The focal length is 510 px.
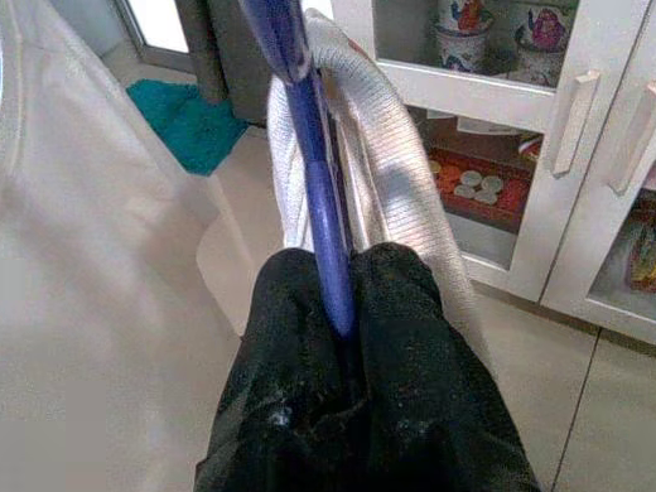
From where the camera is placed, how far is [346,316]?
0.075 meters

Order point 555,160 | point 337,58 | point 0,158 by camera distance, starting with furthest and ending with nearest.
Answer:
point 555,160 → point 0,158 → point 337,58

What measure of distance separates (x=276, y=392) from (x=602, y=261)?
2.658 ft

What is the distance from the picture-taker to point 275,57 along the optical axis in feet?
0.226

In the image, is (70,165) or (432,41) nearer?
(70,165)

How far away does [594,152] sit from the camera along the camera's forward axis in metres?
0.623

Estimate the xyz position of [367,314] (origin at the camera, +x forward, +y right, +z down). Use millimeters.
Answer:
(74, 6, 10)

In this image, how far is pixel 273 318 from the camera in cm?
7.2

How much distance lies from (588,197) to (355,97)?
0.667 metres

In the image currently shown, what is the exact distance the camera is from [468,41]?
2.308 feet

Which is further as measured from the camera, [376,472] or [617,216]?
[617,216]

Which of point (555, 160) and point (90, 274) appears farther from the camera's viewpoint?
point (555, 160)

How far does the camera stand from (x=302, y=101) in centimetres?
7.5

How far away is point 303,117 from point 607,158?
647 mm

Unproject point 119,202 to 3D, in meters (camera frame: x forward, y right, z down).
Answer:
(0.330, -0.137, -0.029)

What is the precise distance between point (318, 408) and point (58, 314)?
254 millimetres

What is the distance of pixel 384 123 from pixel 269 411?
73mm

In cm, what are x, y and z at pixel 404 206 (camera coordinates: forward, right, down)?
(11.5, 1.7, -0.9)

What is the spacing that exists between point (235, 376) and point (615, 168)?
2.197 ft

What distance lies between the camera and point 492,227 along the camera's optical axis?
39.18 inches

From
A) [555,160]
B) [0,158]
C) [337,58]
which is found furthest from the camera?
[555,160]

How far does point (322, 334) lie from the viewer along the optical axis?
0.071 meters

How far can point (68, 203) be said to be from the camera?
0.954 feet
